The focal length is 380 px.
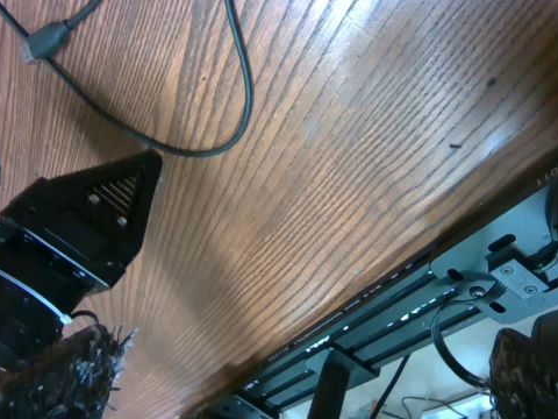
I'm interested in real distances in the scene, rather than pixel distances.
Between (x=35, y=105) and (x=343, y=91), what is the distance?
0.250 meters

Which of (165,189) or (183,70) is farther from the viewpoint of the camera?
(165,189)

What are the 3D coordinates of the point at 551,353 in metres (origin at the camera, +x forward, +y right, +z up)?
(0.094, 0.073, -0.038)

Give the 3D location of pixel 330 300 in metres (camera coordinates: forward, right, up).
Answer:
(0.320, 0.045, -0.078)

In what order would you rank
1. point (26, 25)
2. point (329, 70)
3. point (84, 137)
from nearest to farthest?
point (329, 70), point (26, 25), point (84, 137)

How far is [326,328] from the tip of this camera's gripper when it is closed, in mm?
233

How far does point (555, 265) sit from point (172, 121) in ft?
0.785

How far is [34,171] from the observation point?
0.366m

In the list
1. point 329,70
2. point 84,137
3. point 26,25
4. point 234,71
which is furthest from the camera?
point 84,137

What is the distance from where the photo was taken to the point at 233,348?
0.427 metres

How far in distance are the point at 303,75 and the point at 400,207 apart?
10.3 centimetres

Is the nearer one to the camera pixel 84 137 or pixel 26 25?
pixel 26 25

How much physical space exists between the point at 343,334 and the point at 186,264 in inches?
6.27

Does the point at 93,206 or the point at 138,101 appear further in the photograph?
the point at 138,101

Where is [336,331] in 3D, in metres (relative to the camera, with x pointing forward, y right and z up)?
(0.311, 0.048, -0.101)

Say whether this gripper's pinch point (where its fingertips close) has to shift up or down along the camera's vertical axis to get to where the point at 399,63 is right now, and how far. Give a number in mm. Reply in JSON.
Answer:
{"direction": "up", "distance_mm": 110}

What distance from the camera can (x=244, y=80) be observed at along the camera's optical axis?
231 mm

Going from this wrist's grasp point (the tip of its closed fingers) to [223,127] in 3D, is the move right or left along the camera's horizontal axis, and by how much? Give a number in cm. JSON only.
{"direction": "left", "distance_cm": 4.4}

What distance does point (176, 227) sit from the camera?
1.106 feet

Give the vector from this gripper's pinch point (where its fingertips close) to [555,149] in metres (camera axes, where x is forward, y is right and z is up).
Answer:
(0.071, 0.122, 0.062)

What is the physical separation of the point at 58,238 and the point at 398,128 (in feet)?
0.658

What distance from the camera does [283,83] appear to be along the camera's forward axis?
0.728 feet

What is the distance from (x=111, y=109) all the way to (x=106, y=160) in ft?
0.164

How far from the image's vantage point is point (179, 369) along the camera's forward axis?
0.510 metres

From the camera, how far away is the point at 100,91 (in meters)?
0.278

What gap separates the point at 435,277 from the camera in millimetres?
231

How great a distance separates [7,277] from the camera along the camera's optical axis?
0.210 m
